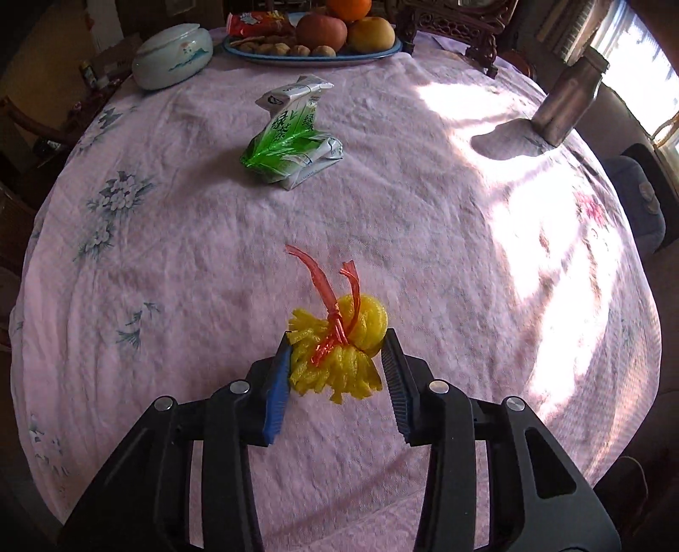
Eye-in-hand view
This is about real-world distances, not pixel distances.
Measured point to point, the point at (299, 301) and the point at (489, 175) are 22.6 cm apart.
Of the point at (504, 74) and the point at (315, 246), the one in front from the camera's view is the point at (315, 246).
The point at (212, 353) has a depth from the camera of 14.6 cm.
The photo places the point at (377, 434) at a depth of 13.8 cm.
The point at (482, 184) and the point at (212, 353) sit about 27.1 cm from each other.
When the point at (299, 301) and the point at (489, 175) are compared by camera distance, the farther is the point at (489, 175).
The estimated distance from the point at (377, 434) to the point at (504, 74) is 71.3 cm.
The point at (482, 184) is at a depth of 22.1 cm.
